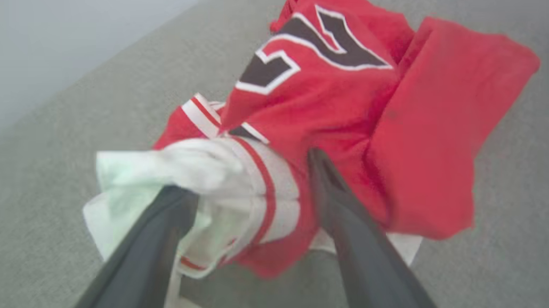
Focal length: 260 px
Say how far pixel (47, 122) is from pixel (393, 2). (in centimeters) 37.3
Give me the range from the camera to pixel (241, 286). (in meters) 0.151
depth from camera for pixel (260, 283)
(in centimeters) 15.2
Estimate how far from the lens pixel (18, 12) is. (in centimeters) 27.8
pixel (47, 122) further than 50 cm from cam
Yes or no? No
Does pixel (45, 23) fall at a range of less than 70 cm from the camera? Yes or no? Yes
